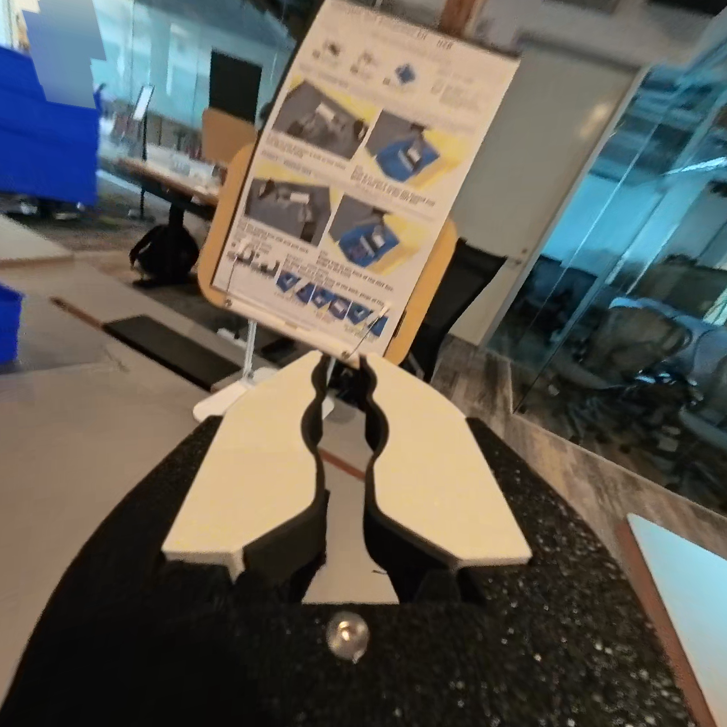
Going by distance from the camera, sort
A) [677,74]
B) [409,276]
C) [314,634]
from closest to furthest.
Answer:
[314,634], [409,276], [677,74]

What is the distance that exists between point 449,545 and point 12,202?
4.257m

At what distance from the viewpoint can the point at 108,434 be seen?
0.447 m

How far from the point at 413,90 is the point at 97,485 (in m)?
0.627

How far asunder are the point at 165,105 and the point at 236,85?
353.4 centimetres

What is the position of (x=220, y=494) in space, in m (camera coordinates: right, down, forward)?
(-0.029, 0.027, 0.071)

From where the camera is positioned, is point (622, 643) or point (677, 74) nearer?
point (622, 643)

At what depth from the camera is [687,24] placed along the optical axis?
278.3 cm

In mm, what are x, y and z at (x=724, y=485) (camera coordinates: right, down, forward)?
(2413, 836, 2561)

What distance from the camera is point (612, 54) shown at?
2936 millimetres

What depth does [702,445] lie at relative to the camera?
8.688 ft

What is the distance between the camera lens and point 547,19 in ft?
9.808

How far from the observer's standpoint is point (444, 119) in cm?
50.2

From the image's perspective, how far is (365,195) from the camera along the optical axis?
0.505m

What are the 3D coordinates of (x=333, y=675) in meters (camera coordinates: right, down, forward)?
(-0.004, 0.040, 0.044)

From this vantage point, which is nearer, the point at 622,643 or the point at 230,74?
the point at 622,643

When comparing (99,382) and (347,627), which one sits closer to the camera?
(347,627)

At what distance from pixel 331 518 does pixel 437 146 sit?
50.6 cm

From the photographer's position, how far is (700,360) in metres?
2.961

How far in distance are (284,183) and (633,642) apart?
0.568m

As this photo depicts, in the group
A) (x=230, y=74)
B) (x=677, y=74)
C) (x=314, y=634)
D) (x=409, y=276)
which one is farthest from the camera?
(x=677, y=74)

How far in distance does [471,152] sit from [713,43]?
332.8cm

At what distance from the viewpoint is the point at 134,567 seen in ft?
0.187
